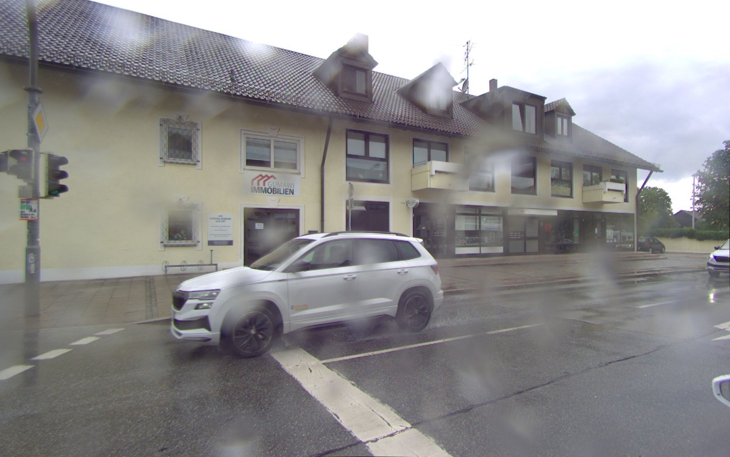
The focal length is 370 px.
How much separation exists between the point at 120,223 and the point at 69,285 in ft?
7.28

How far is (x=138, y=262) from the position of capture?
12.2 metres

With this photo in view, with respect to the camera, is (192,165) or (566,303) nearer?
(566,303)

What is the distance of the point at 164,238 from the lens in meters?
12.7

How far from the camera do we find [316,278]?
5246 mm

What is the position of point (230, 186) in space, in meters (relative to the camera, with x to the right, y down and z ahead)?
(-5.00, -1.56, 13.65)

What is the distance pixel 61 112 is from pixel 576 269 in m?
19.2

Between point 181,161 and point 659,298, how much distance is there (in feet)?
47.6

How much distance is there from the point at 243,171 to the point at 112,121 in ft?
13.8

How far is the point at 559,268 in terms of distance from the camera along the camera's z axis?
632 inches

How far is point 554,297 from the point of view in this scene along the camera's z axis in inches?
352

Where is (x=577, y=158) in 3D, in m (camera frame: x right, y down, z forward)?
(13.51, -4.51, 24.10)

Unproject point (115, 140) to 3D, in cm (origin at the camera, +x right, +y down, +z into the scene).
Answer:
(-805, -278, 1196)

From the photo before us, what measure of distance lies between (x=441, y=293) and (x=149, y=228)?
34.4 ft

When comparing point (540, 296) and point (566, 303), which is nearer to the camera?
point (566, 303)

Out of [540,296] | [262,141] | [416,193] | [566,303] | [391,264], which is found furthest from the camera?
[416,193]

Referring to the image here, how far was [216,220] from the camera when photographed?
1340 cm

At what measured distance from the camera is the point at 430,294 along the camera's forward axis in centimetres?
630

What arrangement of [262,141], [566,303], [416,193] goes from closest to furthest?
[566,303], [262,141], [416,193]

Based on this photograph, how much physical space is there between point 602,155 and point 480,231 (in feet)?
31.9

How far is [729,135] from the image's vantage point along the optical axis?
37540mm

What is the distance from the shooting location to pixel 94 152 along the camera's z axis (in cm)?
1169
